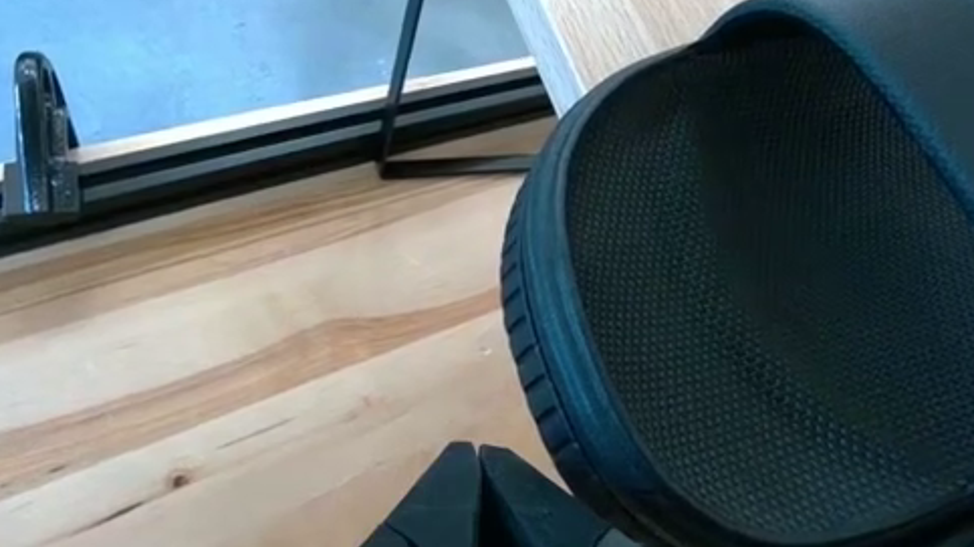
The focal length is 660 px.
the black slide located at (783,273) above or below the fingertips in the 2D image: above
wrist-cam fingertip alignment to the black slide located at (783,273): 0.05 meters to the right, 0.03 meters up
